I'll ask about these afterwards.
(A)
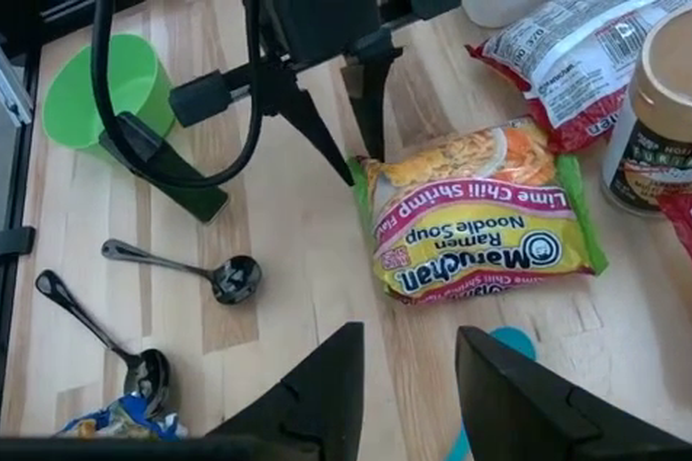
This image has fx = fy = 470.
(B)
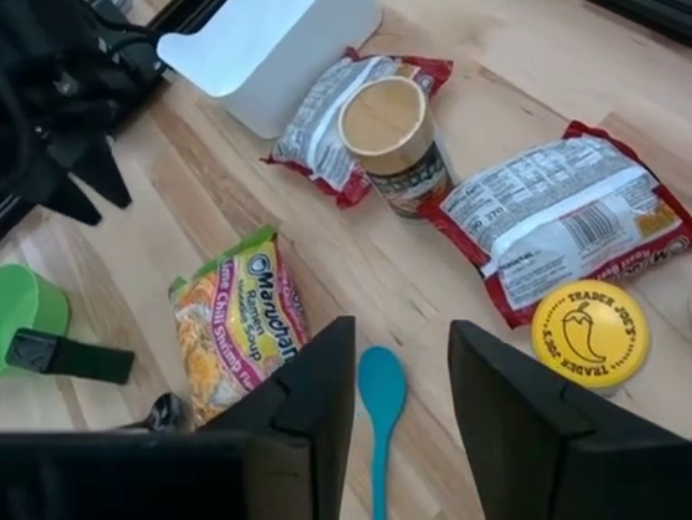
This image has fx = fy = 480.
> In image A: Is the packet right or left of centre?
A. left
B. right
B. right
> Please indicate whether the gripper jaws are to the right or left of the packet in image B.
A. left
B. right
A. left
